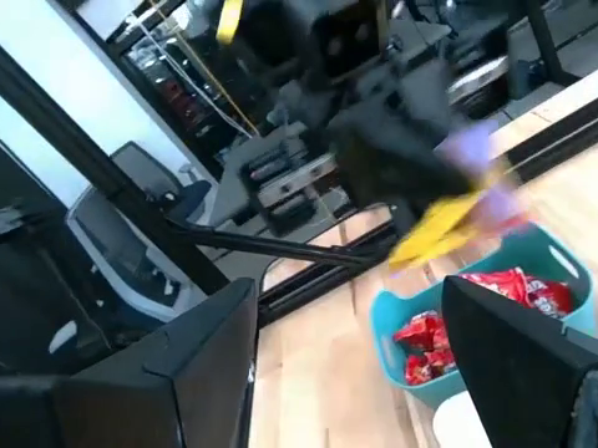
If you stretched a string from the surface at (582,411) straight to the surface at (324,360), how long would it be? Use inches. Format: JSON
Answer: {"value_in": 21.1}
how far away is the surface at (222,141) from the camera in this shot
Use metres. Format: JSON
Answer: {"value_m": 3.715}
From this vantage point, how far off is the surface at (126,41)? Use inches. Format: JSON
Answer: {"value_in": 135.0}
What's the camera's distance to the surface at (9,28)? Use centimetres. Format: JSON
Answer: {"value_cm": 315.4}
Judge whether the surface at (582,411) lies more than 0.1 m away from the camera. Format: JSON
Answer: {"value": false}
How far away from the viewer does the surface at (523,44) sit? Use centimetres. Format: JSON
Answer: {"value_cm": 266.9}
